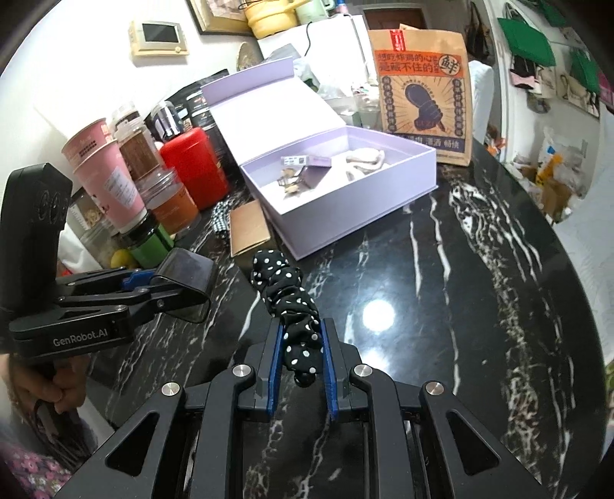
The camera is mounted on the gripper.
The distance from the camera to the dotted scrunchie located at (296, 311) is 11.9 centimetres.
Relative to pixel (111, 236), pixel (248, 72) is further back by 6.8 centimetres.
Going straight from pixel (429, 394) to the dotted scrunchie located at (296, 311) covers 7.6 centimetres.
